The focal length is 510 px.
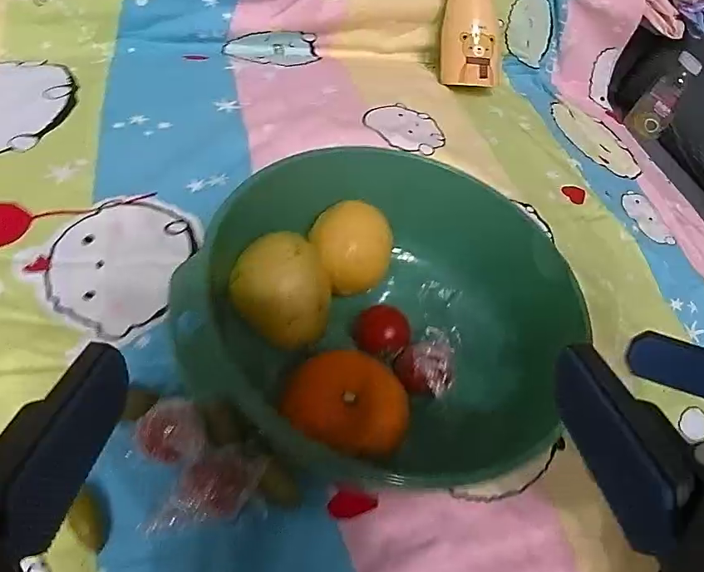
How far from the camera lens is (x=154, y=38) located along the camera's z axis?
0.450 m

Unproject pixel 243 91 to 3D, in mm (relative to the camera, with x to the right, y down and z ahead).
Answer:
(-98, -172, 427)

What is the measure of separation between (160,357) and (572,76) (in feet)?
2.270

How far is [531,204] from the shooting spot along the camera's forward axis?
441 millimetres

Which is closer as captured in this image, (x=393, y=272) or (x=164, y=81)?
(x=393, y=272)

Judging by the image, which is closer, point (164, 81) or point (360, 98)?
point (164, 81)

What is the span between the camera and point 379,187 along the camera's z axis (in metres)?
0.318

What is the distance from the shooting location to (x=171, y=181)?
1.119 ft

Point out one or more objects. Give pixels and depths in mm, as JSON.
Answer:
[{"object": "plastic-wrapped red fruit", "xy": [428, 366], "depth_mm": 275}, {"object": "yellow-green pear", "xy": [280, 288], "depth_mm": 262}, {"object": "small red tomato", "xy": [382, 330], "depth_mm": 291}, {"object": "green bowl", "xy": [478, 241], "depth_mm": 327}, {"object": "lemon", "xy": [351, 245], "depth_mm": 298}, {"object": "small green fruit", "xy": [89, 520], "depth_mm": 193}]

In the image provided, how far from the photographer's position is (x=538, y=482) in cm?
27.3

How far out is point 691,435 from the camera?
12.53 inches

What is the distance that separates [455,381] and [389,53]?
40.9cm

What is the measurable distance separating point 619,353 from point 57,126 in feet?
1.554

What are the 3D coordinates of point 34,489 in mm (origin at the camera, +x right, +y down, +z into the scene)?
(-52, 36, 68)

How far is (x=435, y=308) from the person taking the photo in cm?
33.6

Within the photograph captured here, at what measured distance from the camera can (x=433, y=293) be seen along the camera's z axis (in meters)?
0.342

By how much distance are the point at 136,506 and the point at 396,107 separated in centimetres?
40.9

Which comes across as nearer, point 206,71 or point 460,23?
point 206,71
